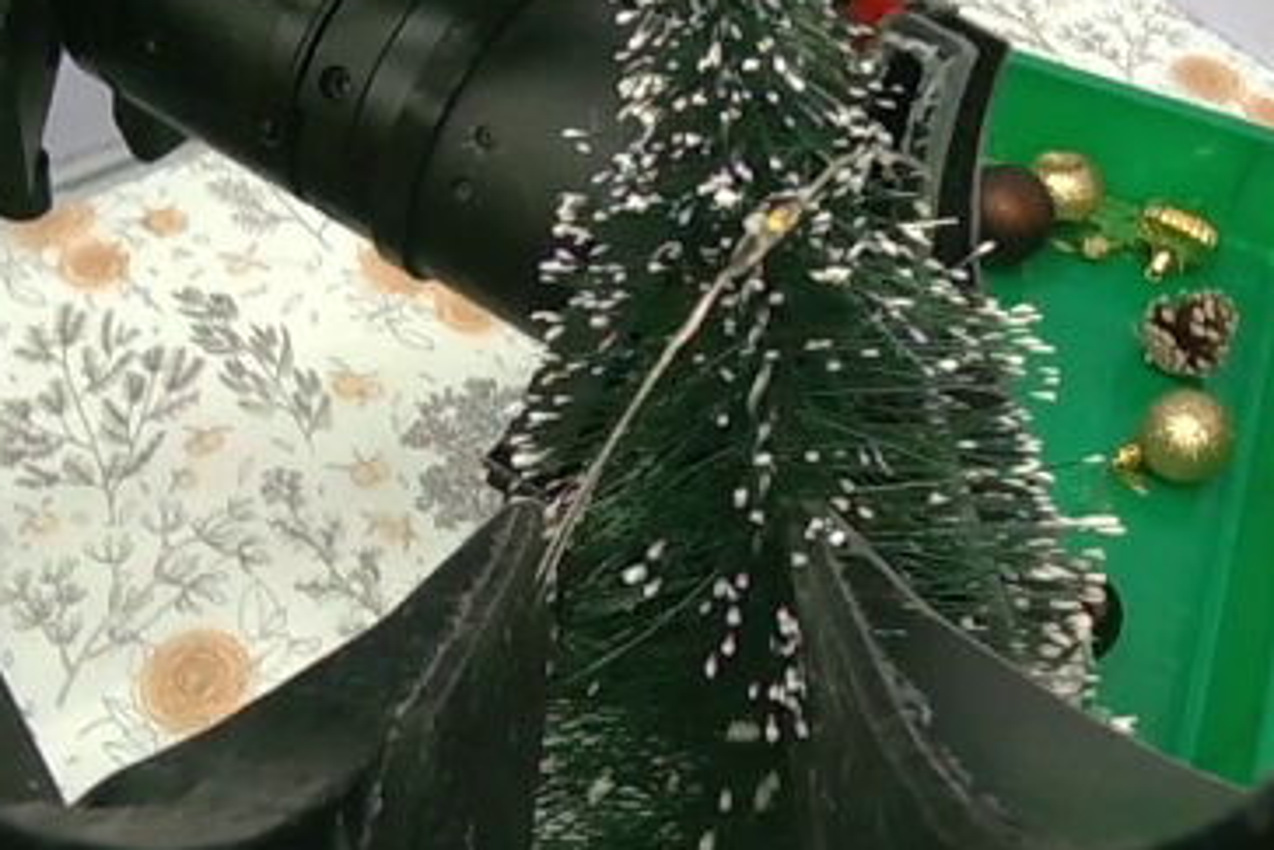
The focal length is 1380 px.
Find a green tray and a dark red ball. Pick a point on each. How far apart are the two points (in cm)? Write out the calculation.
Green tray: pixel (1212, 568), depth ≈ 54.6 cm
Dark red ball: pixel (1013, 194), depth ≈ 62.4 cm
Offset in the image plane ≈ 17.0 cm
Depth offset = 62.4 − 54.6 = 7.8 cm
Distance = √(offset in the image plane² + depth offset²) = √(17.0² + 7.8²) = 18.7 cm
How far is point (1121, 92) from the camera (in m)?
0.652
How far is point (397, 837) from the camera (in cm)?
7.2
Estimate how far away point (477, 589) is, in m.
0.114
